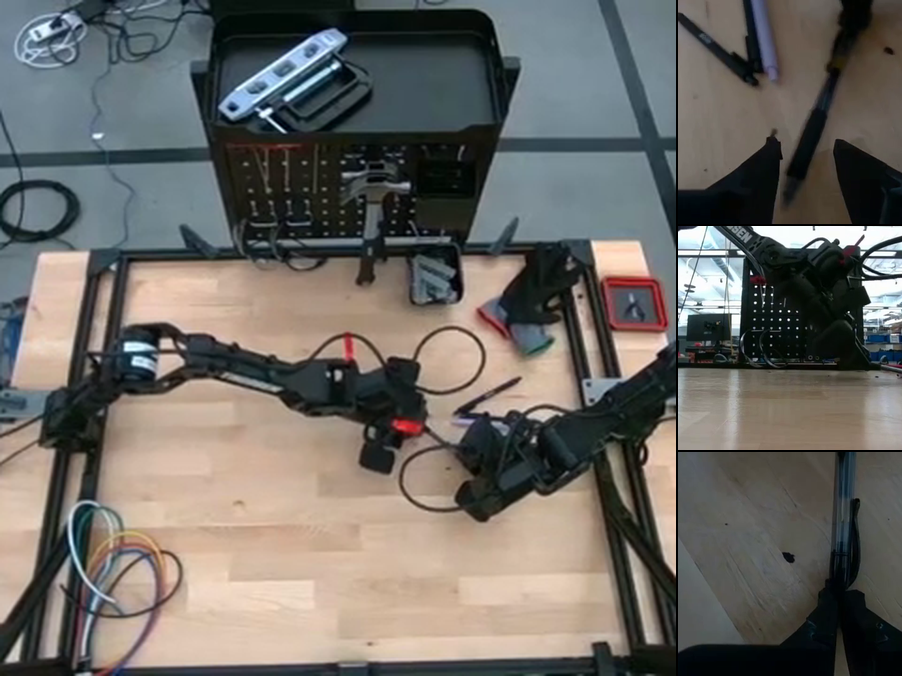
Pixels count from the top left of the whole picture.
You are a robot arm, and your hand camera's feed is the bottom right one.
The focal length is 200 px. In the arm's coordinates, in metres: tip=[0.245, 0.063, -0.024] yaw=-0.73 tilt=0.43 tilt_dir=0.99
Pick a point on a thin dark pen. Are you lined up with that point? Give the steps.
Thin dark pen: at (842, 520)
Where the gripper would land: (837, 598)
Gap right in the picture ≈ 0.002 m
Gap up in the picture ≈ 0.038 m
Picture right, in the arm's axes = (cos(yaw), sin(yaw)) = (cos(-0.73), sin(-0.73)) = (0.745, -0.667)
Picture up, in the arm's axes = (-sin(yaw), cos(yaw)) = (0.667, 0.745)
Move = gap right × picture right + gap up × picture up = 0.002 × (0.745, -0.667) + 0.038 × (0.667, 0.745) = (0.027, 0.027) m
Goal = tip + move = (0.245, 0.063) + (0.027, 0.027) = (0.272, 0.090) m
Length of the move = √(0.027² + 0.027²) = 0.038 m
Lined up (within 0.02 m)? 0.038 ≥ 0.02, so no
